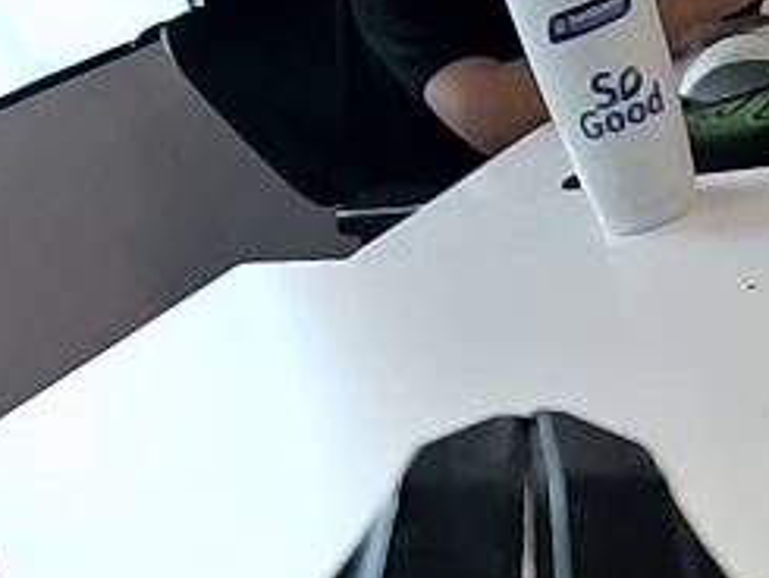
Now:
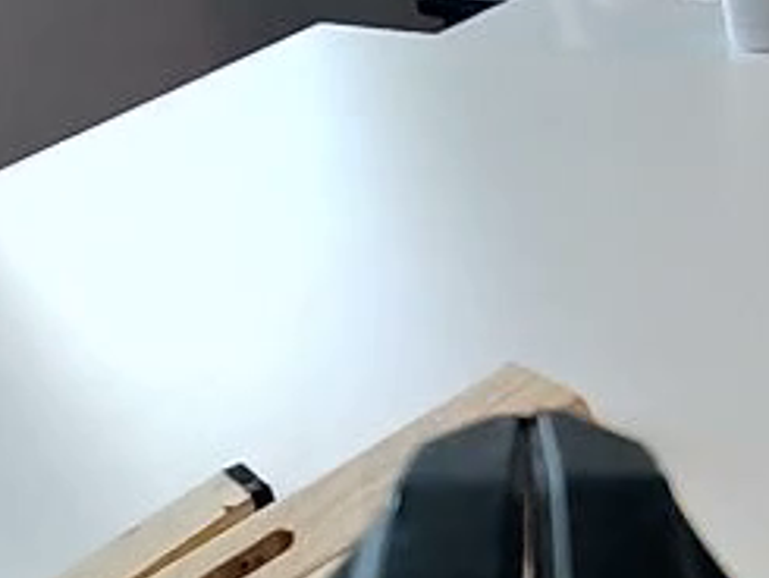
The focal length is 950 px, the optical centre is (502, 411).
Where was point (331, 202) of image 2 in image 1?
[261, 434]
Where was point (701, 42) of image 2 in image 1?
[581, 230]
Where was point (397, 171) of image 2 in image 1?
[319, 395]
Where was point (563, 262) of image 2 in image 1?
hidden
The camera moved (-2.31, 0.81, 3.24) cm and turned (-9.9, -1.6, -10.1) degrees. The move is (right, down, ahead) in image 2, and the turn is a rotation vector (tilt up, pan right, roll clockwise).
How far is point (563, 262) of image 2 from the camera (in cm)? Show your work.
Match in image 1: hidden, so can't triangulate
Depth by eye ≈ 40.0 cm
